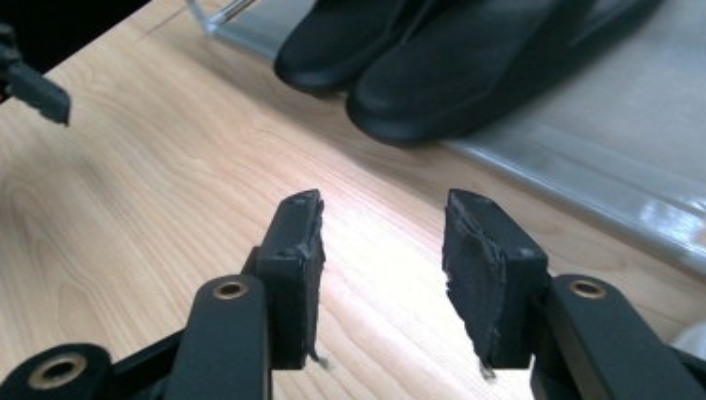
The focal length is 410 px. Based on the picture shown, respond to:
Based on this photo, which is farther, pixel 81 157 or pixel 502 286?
pixel 81 157

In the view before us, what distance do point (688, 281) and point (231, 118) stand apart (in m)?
0.32

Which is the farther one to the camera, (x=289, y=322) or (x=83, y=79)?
(x=83, y=79)

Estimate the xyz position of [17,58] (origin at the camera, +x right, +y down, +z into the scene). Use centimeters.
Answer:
(-21.5, -9.1, 25.7)

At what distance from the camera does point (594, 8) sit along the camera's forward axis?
0.26 metres

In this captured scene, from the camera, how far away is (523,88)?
241 millimetres

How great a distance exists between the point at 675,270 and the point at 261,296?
0.21m

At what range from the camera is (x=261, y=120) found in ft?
1.07

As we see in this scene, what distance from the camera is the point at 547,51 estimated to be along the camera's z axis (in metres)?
0.24

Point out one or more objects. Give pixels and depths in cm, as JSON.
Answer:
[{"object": "black shoes", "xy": [461, 42], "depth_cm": 26.9}]

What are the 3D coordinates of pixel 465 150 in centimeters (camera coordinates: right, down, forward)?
(6.9, -3.1, 25.2)

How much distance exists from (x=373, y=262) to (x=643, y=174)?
0.15 metres

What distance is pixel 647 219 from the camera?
0.661ft

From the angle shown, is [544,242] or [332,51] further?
[332,51]

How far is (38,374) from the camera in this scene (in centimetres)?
5.6

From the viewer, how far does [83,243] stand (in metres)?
0.30

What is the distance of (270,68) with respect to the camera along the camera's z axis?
36.5cm

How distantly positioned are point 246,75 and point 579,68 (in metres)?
0.27
